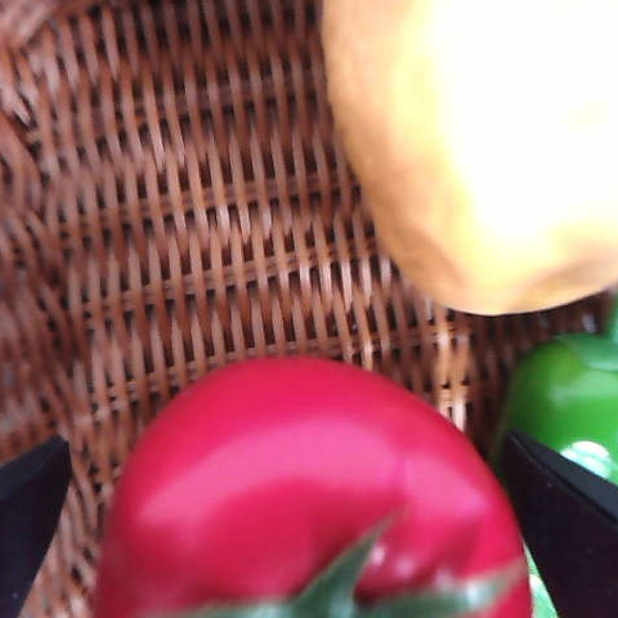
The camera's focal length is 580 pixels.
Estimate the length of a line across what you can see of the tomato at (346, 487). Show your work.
Real size ≈ 6.3 cm
Edges: (117, 487), (500, 487)
Size in the image = 500 - 117 = 383 px
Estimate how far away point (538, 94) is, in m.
0.096
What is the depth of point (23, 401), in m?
0.139
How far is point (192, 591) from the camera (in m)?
0.084
